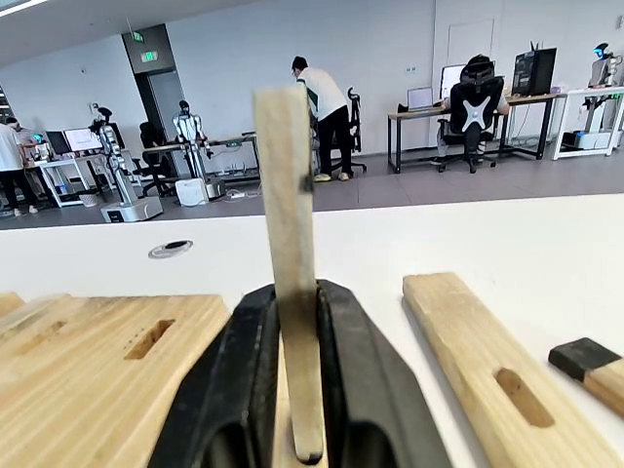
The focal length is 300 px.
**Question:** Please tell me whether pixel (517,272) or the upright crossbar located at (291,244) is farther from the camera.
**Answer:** Pixel (517,272).

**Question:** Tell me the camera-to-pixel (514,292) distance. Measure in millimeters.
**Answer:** 231 mm.

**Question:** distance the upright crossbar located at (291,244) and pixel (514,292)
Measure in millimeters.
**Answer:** 226 mm.

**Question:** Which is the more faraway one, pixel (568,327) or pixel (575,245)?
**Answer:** Pixel (575,245).

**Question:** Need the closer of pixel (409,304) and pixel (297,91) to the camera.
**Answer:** Pixel (297,91).

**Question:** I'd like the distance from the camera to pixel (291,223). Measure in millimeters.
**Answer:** 80 mm.

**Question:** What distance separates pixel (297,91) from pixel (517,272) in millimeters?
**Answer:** 264 mm.

